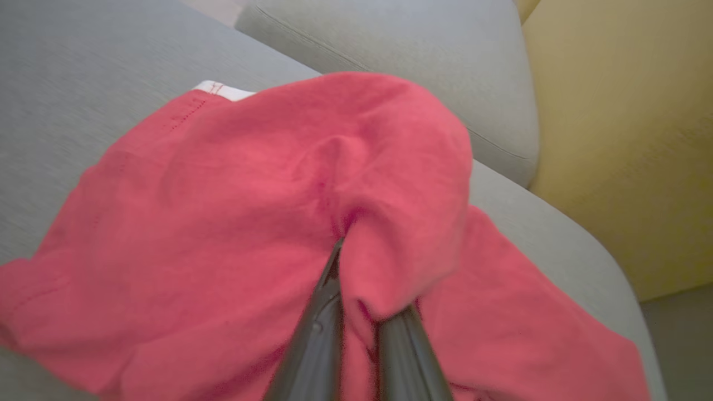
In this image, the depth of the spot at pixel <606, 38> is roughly 51.9 cm.
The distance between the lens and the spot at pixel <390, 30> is 45.8 cm.
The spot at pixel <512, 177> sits 44.0 cm from the camera.
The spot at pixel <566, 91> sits 56.7 cm from the camera.
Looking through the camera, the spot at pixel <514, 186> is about 32.7 cm away.
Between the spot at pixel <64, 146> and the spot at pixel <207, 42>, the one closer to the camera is the spot at pixel <64, 146>.
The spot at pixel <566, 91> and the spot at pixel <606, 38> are 11.7 cm apart.
